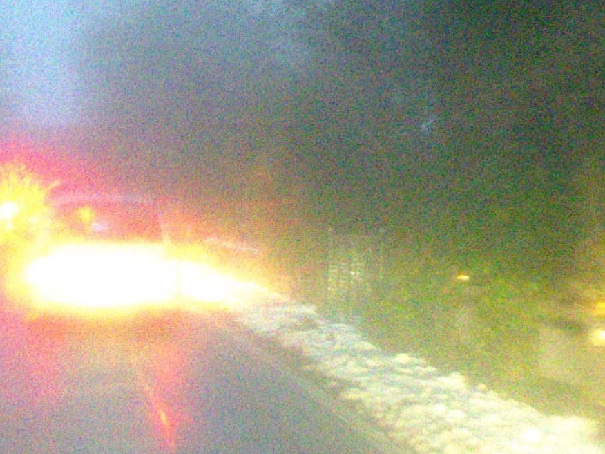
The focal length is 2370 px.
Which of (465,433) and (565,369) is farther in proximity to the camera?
(565,369)

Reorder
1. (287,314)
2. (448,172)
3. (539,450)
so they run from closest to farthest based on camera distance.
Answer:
(539,450)
(448,172)
(287,314)

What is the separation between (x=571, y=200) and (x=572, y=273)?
47cm

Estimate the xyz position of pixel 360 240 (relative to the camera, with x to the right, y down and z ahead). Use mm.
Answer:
(633, 147, 25605)

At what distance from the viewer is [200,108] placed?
40.1m

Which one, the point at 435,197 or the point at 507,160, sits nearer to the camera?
the point at 507,160

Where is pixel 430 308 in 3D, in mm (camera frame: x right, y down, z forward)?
(1129, 713, 20884)

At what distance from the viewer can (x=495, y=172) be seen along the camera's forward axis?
62.8 feet

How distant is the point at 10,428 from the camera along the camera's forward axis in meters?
14.9

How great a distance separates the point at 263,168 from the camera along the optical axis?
3505 cm

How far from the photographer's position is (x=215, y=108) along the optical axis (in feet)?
132

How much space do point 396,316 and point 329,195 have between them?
17.3 feet

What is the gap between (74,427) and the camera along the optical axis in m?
14.9

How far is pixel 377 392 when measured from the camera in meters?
17.4

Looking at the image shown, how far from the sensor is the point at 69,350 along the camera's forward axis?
23.3m

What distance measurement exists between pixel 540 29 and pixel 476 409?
145 inches

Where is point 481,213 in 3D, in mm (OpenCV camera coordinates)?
(1427, -108, 18904)

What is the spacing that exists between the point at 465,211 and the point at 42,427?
17.8 feet

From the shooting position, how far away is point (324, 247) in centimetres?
2806

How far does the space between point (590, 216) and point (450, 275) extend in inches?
205

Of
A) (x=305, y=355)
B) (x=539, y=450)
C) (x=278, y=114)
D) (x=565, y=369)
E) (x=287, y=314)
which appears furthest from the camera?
(x=278, y=114)

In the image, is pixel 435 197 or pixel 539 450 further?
pixel 435 197

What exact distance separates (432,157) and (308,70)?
8.66 metres
